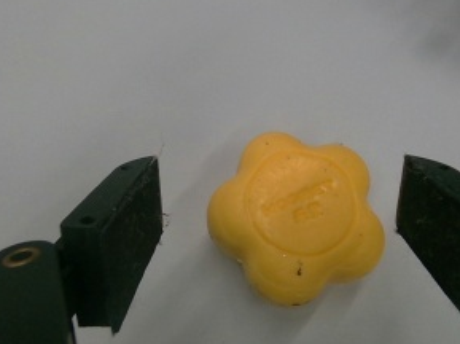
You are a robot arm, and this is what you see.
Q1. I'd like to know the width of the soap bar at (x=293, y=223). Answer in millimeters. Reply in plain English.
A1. Measured across, the soap bar at (x=293, y=223) comes to 60 millimeters.

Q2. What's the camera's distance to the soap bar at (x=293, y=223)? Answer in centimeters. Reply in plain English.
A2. The soap bar at (x=293, y=223) sits 11.8 centimeters from the camera.

